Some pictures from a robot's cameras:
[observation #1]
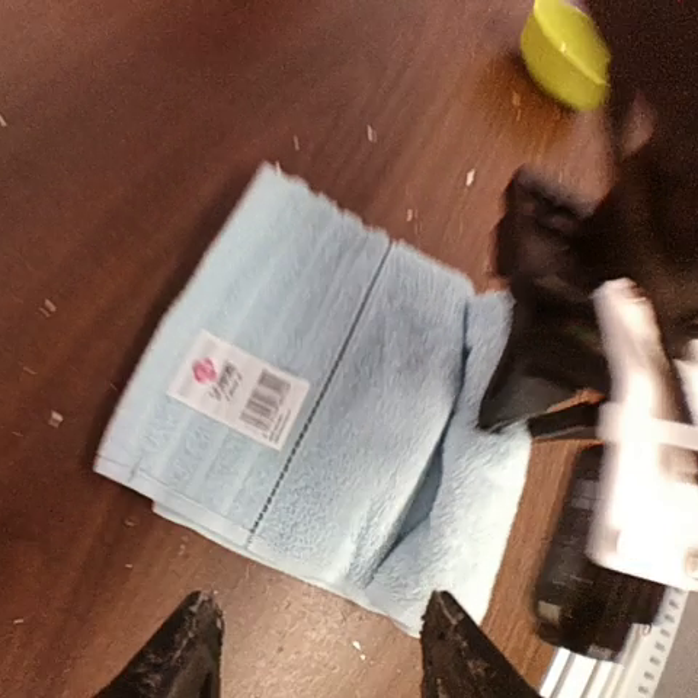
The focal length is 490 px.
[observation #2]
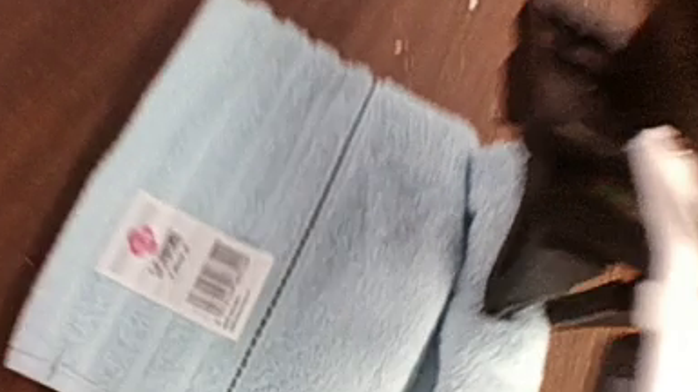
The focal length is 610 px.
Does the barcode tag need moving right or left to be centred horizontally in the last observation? right
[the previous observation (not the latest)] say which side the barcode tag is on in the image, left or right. left
